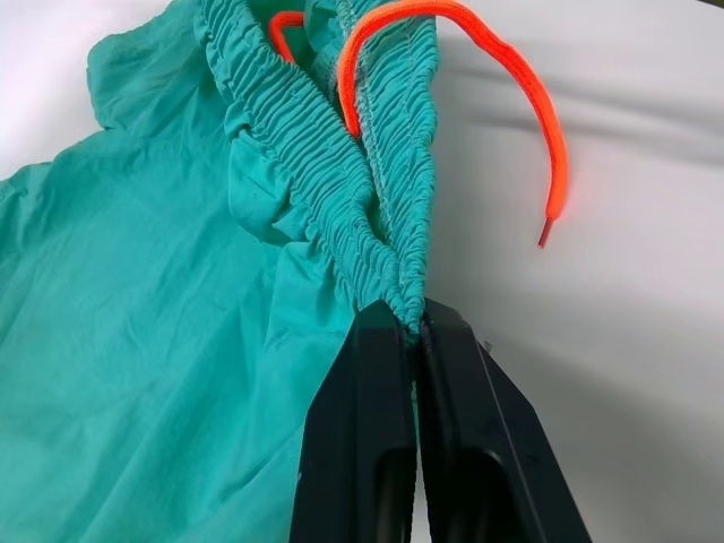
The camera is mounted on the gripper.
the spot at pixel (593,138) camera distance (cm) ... 16.1
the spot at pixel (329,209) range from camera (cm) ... 12.0
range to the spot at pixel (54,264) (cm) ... 22.3
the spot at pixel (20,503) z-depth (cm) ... 17.4
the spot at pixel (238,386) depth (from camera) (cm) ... 15.0
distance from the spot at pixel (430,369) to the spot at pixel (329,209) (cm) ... 6.1
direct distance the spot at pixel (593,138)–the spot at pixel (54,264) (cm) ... 25.1
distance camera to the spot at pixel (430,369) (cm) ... 7.1
